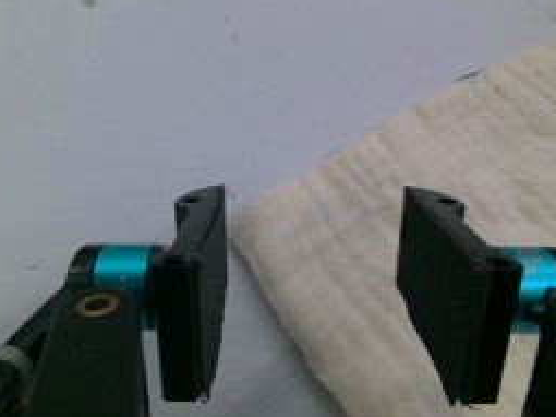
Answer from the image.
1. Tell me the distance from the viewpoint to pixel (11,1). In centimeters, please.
Approximately 17.7 centimeters.
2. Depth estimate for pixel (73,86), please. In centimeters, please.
Approximately 16.1 centimeters.
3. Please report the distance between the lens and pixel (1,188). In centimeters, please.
Approximately 13.7 centimeters.
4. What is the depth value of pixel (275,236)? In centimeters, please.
Approximately 14.5 centimeters.
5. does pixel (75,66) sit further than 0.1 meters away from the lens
Yes.
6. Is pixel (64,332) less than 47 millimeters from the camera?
No.
